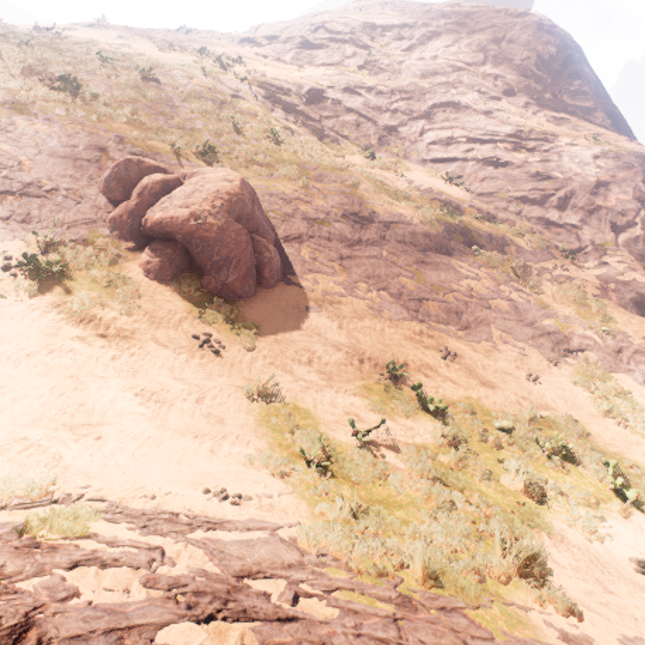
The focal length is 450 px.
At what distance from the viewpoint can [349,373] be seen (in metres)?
10.8

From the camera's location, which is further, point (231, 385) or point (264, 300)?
point (264, 300)

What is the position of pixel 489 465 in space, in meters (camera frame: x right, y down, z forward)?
(3.19, 2.68, 9.06)

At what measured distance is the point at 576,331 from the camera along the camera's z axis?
1613cm

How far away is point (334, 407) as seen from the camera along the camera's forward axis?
372 inches

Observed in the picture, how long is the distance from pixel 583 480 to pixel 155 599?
29.5 ft

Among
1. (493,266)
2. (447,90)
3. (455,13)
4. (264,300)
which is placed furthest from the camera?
(455,13)

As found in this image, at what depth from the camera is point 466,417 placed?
10587 mm

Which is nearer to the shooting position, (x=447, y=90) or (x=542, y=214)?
(x=542, y=214)

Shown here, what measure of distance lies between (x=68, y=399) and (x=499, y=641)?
660 cm

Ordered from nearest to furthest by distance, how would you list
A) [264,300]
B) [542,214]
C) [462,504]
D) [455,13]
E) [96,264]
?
[462,504] < [96,264] < [264,300] < [542,214] < [455,13]

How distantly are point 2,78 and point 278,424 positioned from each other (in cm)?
1587

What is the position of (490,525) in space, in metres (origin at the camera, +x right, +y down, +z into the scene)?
(2.44, 2.91, 6.97)

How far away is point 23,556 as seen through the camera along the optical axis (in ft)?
12.2

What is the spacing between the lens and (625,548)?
7.73 m

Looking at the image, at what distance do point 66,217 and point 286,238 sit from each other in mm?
6236

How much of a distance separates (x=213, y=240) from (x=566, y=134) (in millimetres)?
27929

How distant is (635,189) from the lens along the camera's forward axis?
2444cm

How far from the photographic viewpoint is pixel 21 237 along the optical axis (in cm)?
1085

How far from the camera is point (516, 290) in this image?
1690cm

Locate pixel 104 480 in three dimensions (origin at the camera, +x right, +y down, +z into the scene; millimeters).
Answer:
(-2675, 1907, 5714)

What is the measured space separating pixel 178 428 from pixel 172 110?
49.5 feet

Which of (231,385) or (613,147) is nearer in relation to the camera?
(231,385)
